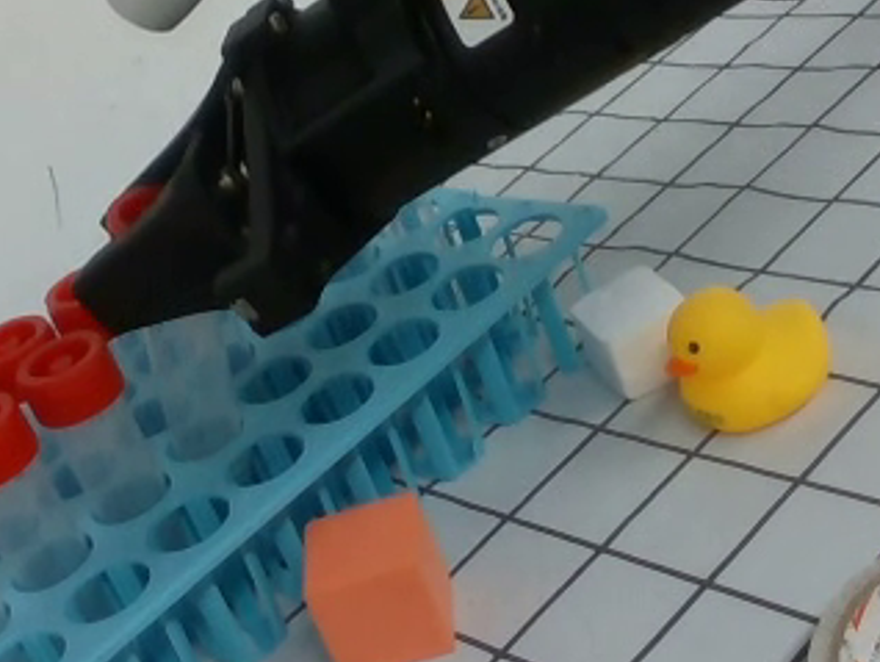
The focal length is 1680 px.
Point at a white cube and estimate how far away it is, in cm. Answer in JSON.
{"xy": [621, 317], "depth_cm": 55.8}
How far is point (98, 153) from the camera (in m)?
0.726
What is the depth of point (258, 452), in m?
0.531
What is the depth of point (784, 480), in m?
0.500
